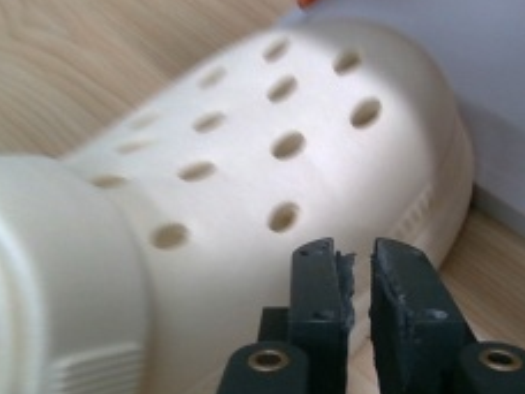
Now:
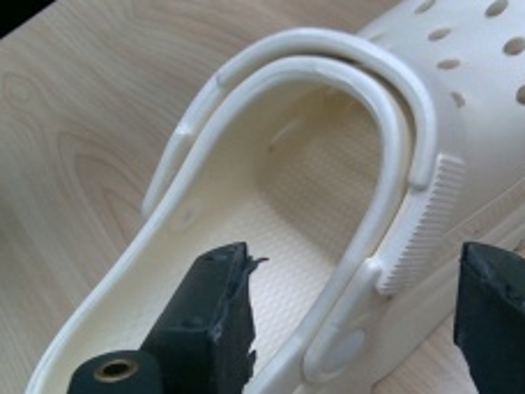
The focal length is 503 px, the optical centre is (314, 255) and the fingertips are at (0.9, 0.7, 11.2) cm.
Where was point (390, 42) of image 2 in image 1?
[154, 129]
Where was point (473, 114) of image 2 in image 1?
[193, 254]
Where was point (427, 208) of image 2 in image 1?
out of view
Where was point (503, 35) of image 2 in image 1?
[276, 129]
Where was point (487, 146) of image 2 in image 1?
[205, 301]
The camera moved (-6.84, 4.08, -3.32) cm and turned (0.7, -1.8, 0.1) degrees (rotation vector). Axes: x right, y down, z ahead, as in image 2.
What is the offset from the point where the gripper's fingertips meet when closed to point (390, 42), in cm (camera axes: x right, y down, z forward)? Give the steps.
Match in image 1: (154, 129)
Lens distortion: small
Without the rotation = (154, 129) rotated by (-0.7, 1.8, -0.1) degrees = (171, 137)
Parallax in x = 171 - 390 = -219 px
Pixels from centre = 171 - 314 = -143 px
Depth = (focal length · move right - pixels from centre · move ahead) / parallax = (503 · (-6.84) - (-143) · (-3.32)) / (-219) = (-3440.52 - 474.76) / (-219) = -3915.28 / (-219) = 17.9 cm
Right of the camera = (x - centre x) · depth / focal length = (390 - 314) · 17.9 / 503 = 2.7 cm
Down from the camera = (y - centre y) · depth / focal length = (42 - 255) · 17.9 / 503 = -7.6 cm
Offset = (right, down, depth) - fingertips = (2.7, -7.6, 17.9) - (0.9, 0.7, 11.2) = (1.8, -8.3, 6.7) cm
Would closing now pinch that exact spot? no
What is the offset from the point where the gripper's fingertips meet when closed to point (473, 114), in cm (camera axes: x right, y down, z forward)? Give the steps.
Match in image 1: (193, 254)
Lens distortion: small
Without the rotation = (193, 254) rotated by (-0.7, 1.8, -0.1) degrees = (210, 260)
Parallax in x = 210 - 473 = -263 px
Pixels from centre = 210 - 314 = -104 px
Depth = (focal length · move right - pixels from centre · move ahead) / parallax = (503 · (-6.84) - (-104) · (-3.32)) / (-263) = (-3440.52 - 345.28) / (-263) = -3785.8 / (-263) = 14.4 cm
Right of the camera = (x - centre x) · depth / focal length = (473 - 314) · 14.4 / 503 = 4.6 cm
Down from the camera = (y - centre y) · depth / focal length = (114 - 255) · 14.4 / 503 = -4.0 cm
Offset = (right, down, depth) - fingertips = (4.6, -4.0, 14.4) - (0.9, 0.7, 11.2) = (3.7, -4.7, 3.2) cm
Would closing now pinch that exact spot? no
